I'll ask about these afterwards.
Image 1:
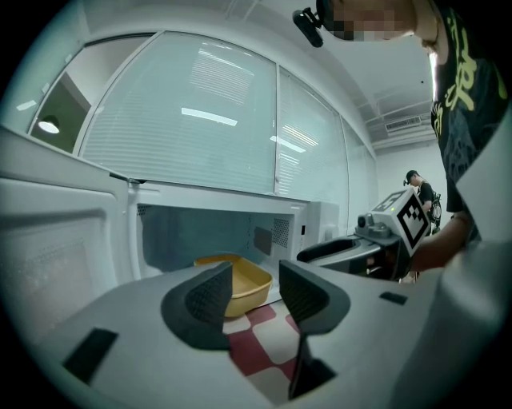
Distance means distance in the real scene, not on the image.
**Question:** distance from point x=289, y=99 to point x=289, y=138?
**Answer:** Approx. 43.0 centimeters

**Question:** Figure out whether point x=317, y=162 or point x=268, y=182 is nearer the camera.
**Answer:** Point x=268, y=182

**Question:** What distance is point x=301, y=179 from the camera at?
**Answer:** Approx. 83.2 centimeters

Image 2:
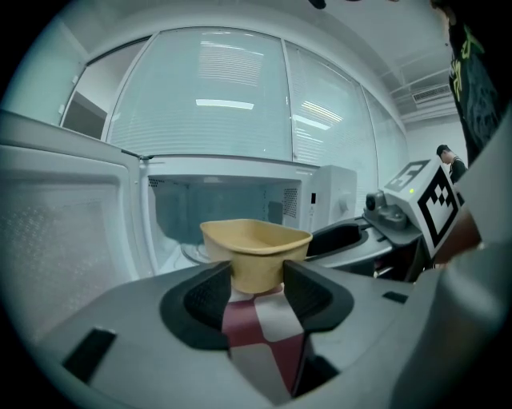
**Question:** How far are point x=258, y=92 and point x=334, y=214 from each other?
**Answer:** Approx. 76.9 centimeters

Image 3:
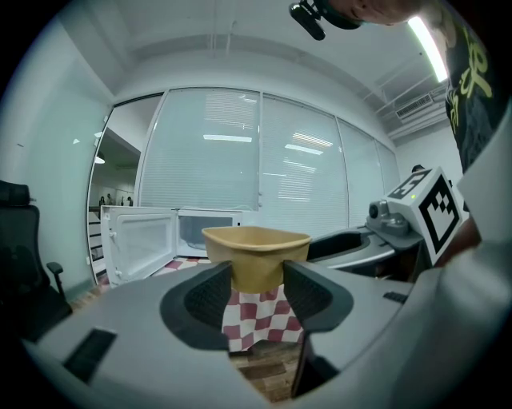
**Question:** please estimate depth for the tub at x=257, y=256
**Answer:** Approx. 9.4 centimeters

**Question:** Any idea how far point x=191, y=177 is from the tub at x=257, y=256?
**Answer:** Approx. 105.1 centimeters

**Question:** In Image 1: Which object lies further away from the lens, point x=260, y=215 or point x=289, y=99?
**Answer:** Point x=289, y=99

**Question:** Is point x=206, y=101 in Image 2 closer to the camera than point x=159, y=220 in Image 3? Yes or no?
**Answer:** No

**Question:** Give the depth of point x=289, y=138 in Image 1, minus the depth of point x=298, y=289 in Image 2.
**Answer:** 72.1 centimeters

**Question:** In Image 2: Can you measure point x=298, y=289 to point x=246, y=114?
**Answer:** Approx. 73.4 centimeters

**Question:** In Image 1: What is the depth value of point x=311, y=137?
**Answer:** Approx. 91.7 centimeters

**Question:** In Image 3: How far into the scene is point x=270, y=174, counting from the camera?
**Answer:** Approx. 109.0 centimeters

